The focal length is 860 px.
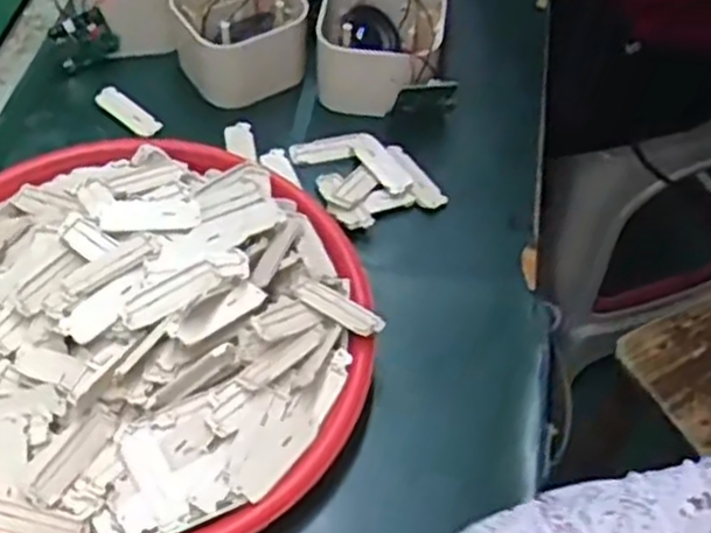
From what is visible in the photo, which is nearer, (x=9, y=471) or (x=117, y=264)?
(x=9, y=471)

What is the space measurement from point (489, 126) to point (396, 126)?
6.9 centimetres

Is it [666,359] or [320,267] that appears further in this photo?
[666,359]

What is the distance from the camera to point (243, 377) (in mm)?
464

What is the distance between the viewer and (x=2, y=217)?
0.537 metres

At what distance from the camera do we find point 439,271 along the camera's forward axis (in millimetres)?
561

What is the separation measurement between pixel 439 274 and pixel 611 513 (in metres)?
0.190

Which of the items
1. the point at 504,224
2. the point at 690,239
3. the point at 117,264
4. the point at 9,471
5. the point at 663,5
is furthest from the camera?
the point at 690,239

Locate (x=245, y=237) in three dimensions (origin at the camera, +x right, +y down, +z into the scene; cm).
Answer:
(-6.4, -1.7, 49.3)

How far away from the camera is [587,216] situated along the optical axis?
1.071 meters

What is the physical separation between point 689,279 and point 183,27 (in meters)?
0.920

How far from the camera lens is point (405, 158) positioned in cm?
60.6

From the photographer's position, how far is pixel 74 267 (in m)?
0.470

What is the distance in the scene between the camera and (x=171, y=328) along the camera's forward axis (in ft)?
1.487

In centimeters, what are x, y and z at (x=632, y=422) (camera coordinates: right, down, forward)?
(28.2, 16.2, 91.7)

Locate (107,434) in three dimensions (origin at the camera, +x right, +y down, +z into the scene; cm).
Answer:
(-13.4, 9.1, 44.9)

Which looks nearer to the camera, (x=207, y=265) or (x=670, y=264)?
(x=207, y=265)

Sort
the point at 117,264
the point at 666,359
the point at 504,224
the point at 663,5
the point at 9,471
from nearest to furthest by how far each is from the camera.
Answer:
1. the point at 9,471
2. the point at 117,264
3. the point at 504,224
4. the point at 666,359
5. the point at 663,5

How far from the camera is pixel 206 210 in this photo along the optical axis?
0.512m

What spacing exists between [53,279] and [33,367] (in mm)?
52

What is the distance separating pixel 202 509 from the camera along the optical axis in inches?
16.88

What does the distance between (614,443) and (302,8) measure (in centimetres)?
56.1

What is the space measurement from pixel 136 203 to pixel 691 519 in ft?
1.098
